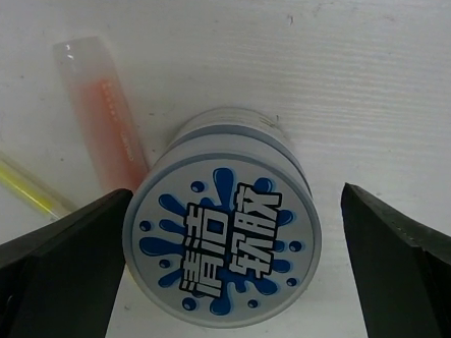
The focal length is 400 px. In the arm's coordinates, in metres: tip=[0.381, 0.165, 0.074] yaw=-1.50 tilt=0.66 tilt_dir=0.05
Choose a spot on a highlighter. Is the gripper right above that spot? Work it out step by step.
Highlighter: at (82, 59)
Going straight down, the gripper lands at: (237, 196)
Gap right in the picture: about -0.068 m
Gap up in the picture: about 0.051 m
Picture right, in the arm's axes = (cos(yaw), sin(yaw)) = (cos(-1.50), sin(-1.50)) = (0.071, -0.997)
Picture up, in the arm's axes = (-sin(yaw), cos(yaw)) = (0.997, 0.071)
Move = gap right * picture right + gap up * picture up = -0.068 * (0.071, -0.997) + 0.051 * (0.997, 0.071) = (0.046, 0.071) m
New position = tip + move = (0.381, 0.165) + (0.046, 0.071) = (0.427, 0.236) m
Length of the move = sqrt(0.046^2 + 0.071^2) = 0.085 m
Lined up (within 0.02 m)? 0.085 >= 0.02, so no
